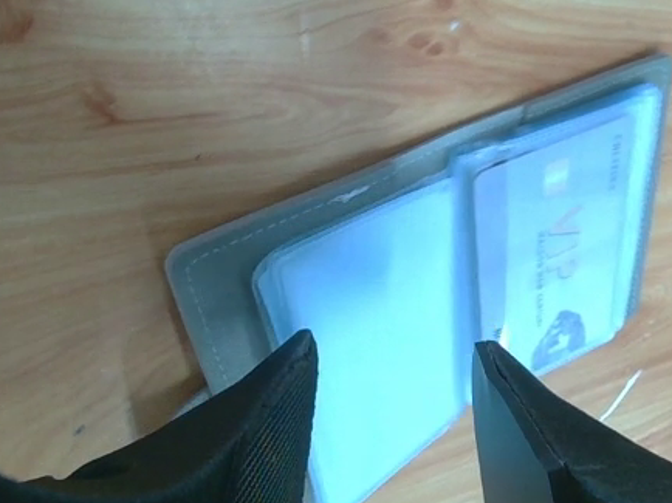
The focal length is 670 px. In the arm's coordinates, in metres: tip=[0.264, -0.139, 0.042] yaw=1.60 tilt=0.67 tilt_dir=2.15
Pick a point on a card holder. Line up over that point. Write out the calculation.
Card holder: pixel (364, 263)
Going straight down, the gripper lands at: (332, 286)
Gap right in the image ~ 0.010 m
Gap up in the image ~ 0.004 m
Image right, in the arm's axes = (cos(yaw), sin(yaw)) = (cos(1.60), sin(1.60)) = (-0.029, 1.000)
Image up, in the arm's axes = (-sin(yaw), cos(yaw)) = (-1.000, -0.029)
Move = gap right * image right + gap up * image up = 0.010 * (-0.029, 1.000) + 0.004 * (-1.000, -0.029) = (-0.004, 0.010) m
Target = tip + move = (0.264, -0.139) + (-0.004, 0.010) = (0.260, -0.129) m
Length of the move = sqrt((-0.004)**2 + 0.010**2) = 0.011 m
Already lined up (within 0.02 m)? 0.011 < 0.02, so yes
